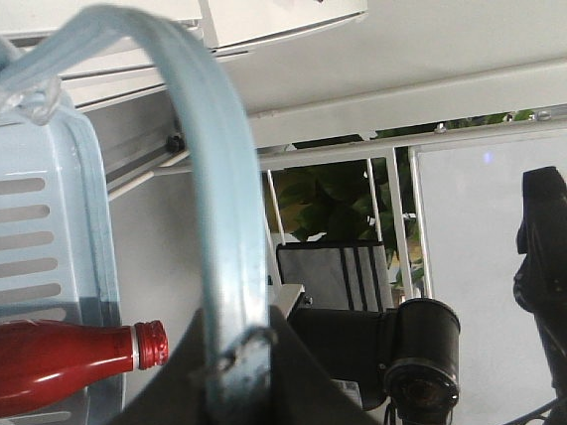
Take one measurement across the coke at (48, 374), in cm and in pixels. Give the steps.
Actual span ~ 4.6 cm
Edge pixels: (41, 320), (52, 405)
Span in pixels = sqrt((52 - 41)**2 + (405 - 320)**2) = 86 px
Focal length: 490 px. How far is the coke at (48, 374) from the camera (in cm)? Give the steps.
Distance from the camera = focal length * actual span / span in pixels = 490 * 4.6 / 86 = 26.2 cm
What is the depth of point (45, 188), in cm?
30.2
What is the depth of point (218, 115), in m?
0.081
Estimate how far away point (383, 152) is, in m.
0.982
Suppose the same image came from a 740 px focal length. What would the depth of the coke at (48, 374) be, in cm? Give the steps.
Distance from the camera = focal length * actual span / span in pixels = 740 * 4.6 / 86 = 39.6 cm
